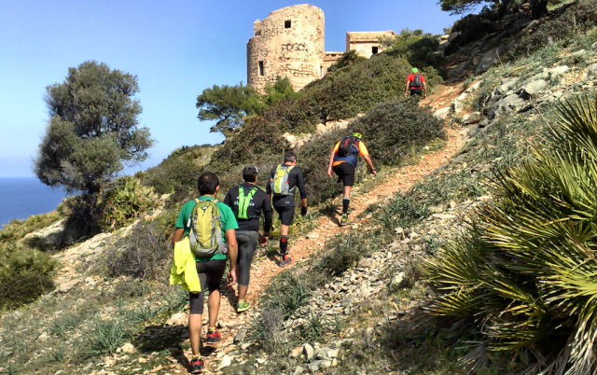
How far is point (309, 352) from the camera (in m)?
3.93
